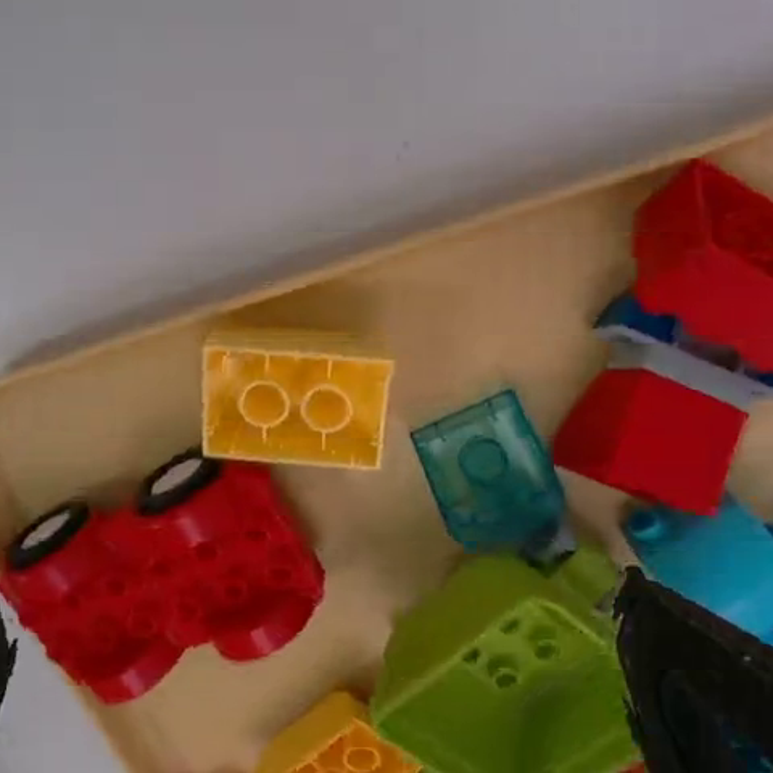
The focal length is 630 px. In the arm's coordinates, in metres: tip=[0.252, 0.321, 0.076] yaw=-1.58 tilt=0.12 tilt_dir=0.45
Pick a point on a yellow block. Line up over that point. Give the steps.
Yellow block: pixel (297, 400)
Where the gripper would land: (328, 427)
Offset right in the picture ≈ -0.008 m
Offset up in the picture ≈ 0.007 m
Picture right, in the arm's axes = (cos(yaw), sin(yaw)) = (cos(-1.58), sin(-1.58)) = (-0.009, -1.000)
Picture up, in the arm's axes = (-sin(yaw), cos(yaw)) = (1.000, -0.009)
Move = offset right · picture right + offset up · picture up = -0.008 · (-0.009, -1.000) + 0.007 · (1.000, -0.009) = (0.007, 0.008) m
Goal = tip + move = (0.252, 0.321) + (0.007, 0.008) = (0.259, 0.329) m
Distance to move = √(0.007² + 0.008²) = 0.011 m
Lined up to begin with (within 0.02 m)? 0.011 < 0.02, so yes
